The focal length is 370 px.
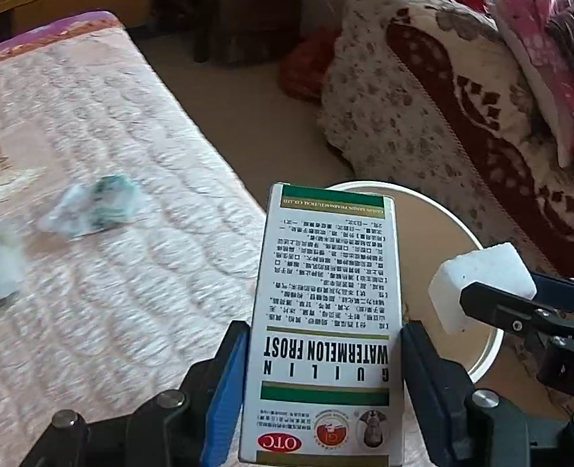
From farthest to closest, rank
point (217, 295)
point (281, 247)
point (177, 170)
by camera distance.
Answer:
point (177, 170)
point (217, 295)
point (281, 247)

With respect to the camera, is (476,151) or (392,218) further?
(476,151)

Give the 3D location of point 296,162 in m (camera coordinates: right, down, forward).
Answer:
(0.026, -0.198, 1.016)

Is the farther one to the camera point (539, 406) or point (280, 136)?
point (280, 136)

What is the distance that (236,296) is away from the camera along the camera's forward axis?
0.227 metres

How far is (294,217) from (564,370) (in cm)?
11.9

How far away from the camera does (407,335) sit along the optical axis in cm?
10.5

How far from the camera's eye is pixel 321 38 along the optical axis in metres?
1.177

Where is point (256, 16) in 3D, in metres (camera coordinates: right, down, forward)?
(-0.131, -0.807, 1.189)

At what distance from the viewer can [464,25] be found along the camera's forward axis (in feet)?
1.865

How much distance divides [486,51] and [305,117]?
682 mm

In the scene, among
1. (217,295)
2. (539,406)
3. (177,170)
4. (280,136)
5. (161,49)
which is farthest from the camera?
(161,49)

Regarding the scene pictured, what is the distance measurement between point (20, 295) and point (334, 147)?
3.232 ft

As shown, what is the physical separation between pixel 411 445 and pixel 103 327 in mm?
197

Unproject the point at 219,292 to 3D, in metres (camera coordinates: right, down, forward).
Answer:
(-0.043, 0.037, 0.227)

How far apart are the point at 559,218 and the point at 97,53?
752 mm

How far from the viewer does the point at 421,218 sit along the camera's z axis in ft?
1.489

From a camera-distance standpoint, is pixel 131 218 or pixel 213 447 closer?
pixel 213 447

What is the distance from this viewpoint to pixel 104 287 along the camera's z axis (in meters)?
0.214

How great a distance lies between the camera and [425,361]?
8.9 cm

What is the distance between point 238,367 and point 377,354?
0.042 meters

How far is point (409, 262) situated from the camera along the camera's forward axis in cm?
50.3

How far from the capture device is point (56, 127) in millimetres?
303
